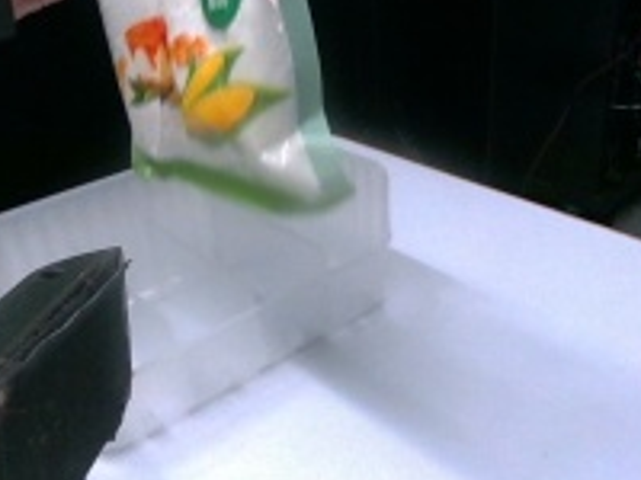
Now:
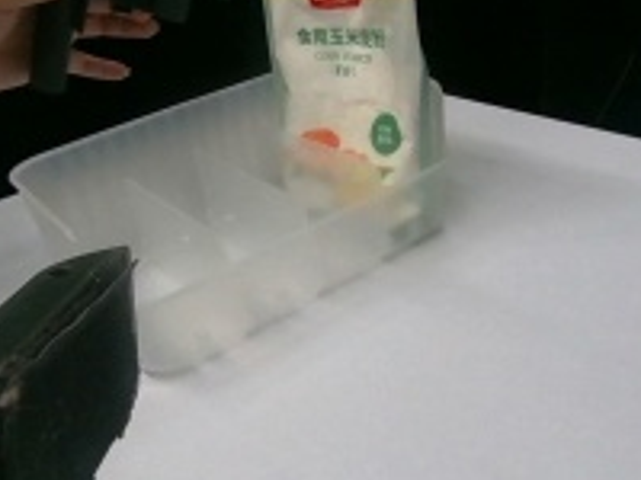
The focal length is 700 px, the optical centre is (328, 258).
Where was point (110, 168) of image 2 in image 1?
[57, 232]
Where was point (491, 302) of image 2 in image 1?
[427, 385]
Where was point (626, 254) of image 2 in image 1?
[553, 340]
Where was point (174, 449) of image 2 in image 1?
out of view
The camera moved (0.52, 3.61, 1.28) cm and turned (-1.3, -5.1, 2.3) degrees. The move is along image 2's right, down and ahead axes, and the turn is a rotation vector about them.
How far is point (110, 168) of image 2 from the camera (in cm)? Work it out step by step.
In image 1: (57, 232)
Lens distortion: small
Without the rotation = (57, 232) rotated by (1.3, 5.1, -2.3) degrees = (125, 226)
Shift in y = 226 - 168 = 58 px
Pixels from centre = 226 - 258 = -32 px
Depth = (focal length * move down - pixels from centre * move ahead) / shift = (700 * 3.61 - (-32) * 1.28) / 58 = (2527 - (-40.96)) / 58 = 2567.96 / 58 = 44.3 cm
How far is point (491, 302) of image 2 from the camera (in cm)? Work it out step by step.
In image 1: (427, 385)
Lens distortion: small
Without the rotation = (427, 385) rotated by (1.3, 5.1, -2.3) degrees = (496, 365)
Shift in y = 365 - 302 = 63 px
Pixels from centre = 365 - 258 = 107 px
Depth = (focal length * move down - pixels from centre * move ahead) / shift = (700 * 3.61 - 107 * 1.28) / 63 = (2527 - 136.96) / 63 = 2390.04 / 63 = 37.9 cm
